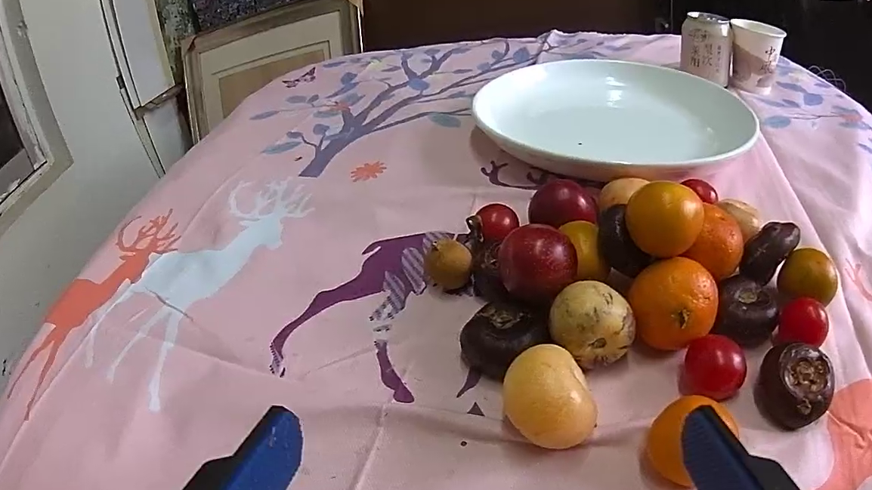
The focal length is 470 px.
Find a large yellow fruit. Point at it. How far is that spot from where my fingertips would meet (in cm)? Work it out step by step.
Where the fingertips would meet: at (489, 404), depth ~ 13.1 cm
Large yellow fruit: at (549, 406), depth ~ 17.3 cm
Forward = object depth - fingertip depth = 17.3 - 13.1 = 4.2 cm
Right of the fingertips ~ 2.3 cm
Down from the fingertips ~ 1.2 cm
Distance = sqrt(forward**2 + right**2 + down**2) = sqrt(4.2**2 + 2.3**2 + 1.2**2) = 4.9 cm
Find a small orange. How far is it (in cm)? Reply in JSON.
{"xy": [675, 294], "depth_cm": 20.2}
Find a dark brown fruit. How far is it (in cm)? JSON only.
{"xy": [793, 392], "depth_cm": 17.3}
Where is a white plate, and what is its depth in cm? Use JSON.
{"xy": [592, 120], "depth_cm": 41.6}
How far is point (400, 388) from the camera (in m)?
0.22
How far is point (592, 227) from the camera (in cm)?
25.4
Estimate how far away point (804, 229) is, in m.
0.28
